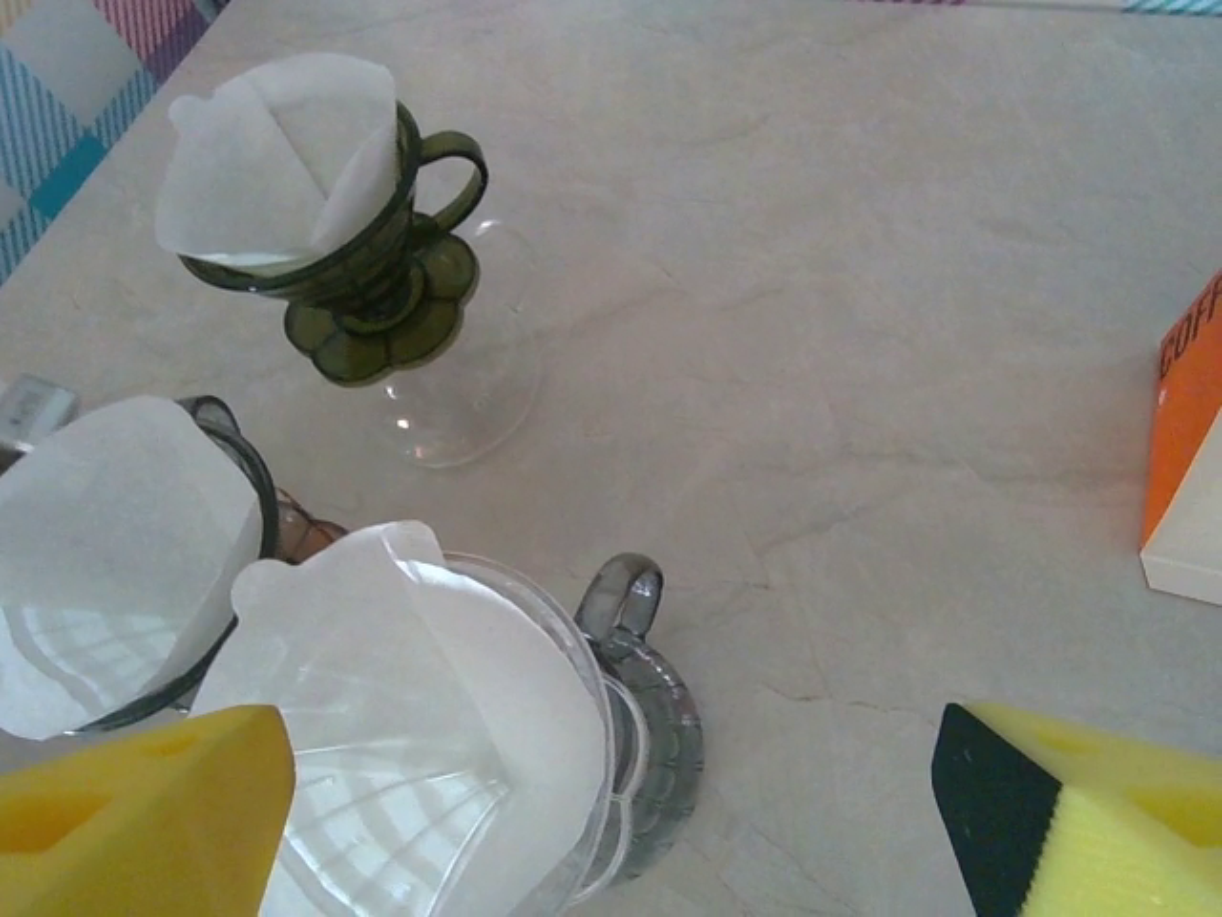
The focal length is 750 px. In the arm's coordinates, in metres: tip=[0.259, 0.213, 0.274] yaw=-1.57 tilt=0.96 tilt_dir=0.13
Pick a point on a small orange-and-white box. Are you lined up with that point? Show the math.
Small orange-and-white box: pixel (1180, 539)
Spot straight below the gripper: (724, 825)
Offset right in the image: about 0.198 m
Offset up in the image: about 0.103 m
Image right, in the arm's axes = (cos(yaw), sin(yaw)) = (cos(-1.57), sin(-1.57)) = (0.001, -1.000)
Image up, in the arm's axes = (-sin(yaw), cos(yaw)) = (1.000, 0.001)
Move = offset right * image right + offset up * image up = 0.198 * (0.001, -1.000) + 0.103 * (1.000, 0.001) = (0.103, -0.198) m
Target = tip + move = (0.259, 0.213) + (0.103, -0.198) = (0.362, 0.015) m
Distance to move = sqrt(0.103^2 + (-0.198)^2) = 0.223 m
Lined up (within 0.02 m)? 0.223 >= 0.02, so no
